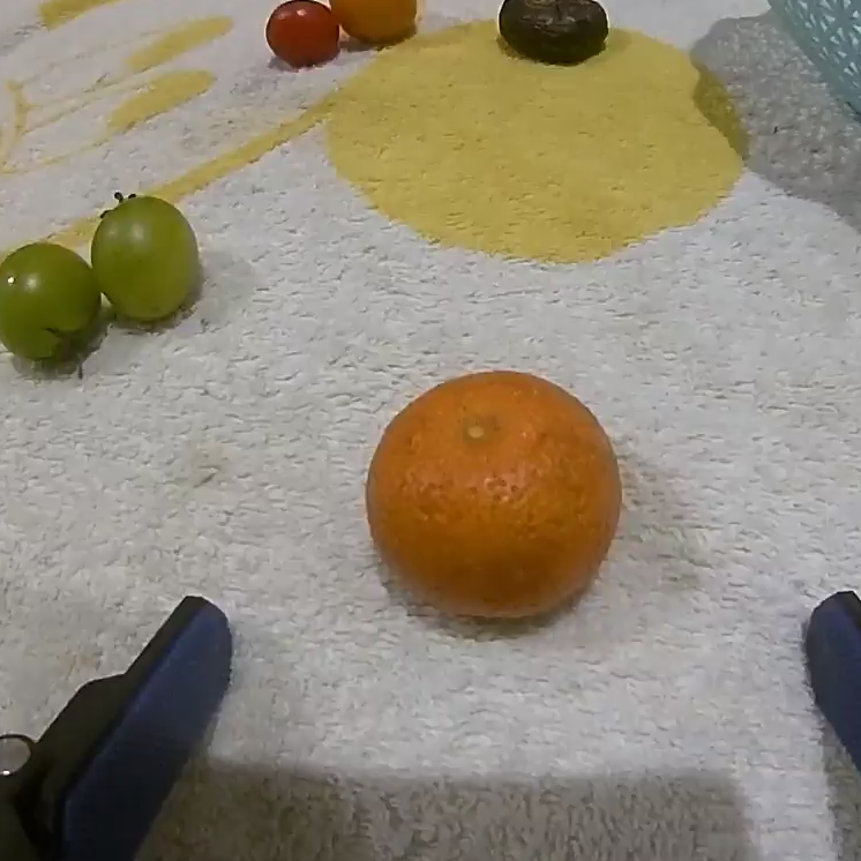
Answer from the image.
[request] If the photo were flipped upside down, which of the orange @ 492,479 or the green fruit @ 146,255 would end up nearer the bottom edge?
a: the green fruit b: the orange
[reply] a: the green fruit
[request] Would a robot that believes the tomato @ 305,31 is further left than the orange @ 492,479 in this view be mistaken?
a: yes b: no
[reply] b: no
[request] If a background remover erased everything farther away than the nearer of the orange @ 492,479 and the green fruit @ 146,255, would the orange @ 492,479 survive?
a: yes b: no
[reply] a: yes
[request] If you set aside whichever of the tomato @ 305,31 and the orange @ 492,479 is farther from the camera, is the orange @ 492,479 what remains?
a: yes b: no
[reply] a: yes
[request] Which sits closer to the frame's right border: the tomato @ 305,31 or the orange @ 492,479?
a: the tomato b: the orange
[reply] b: the orange
